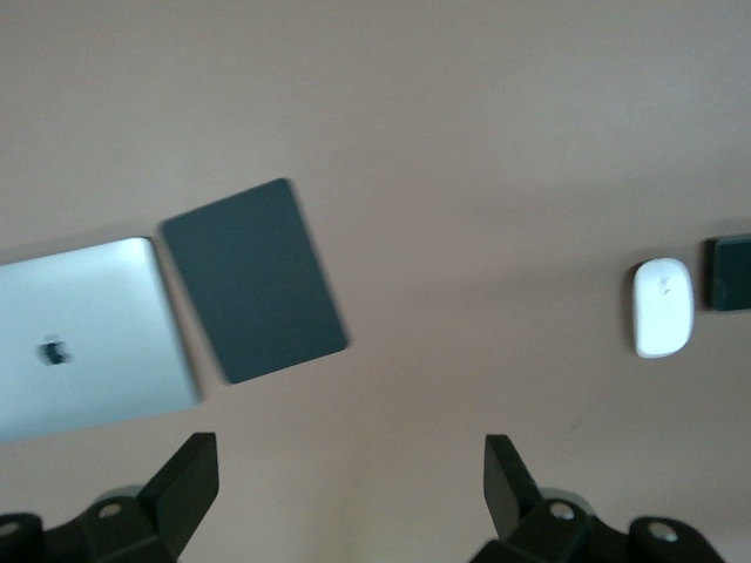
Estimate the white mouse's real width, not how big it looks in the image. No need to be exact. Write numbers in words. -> sixty-four millimetres
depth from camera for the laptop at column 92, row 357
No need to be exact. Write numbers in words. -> five hundred thirty-six millimetres
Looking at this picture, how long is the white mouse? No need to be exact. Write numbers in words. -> one hundred eleven millimetres
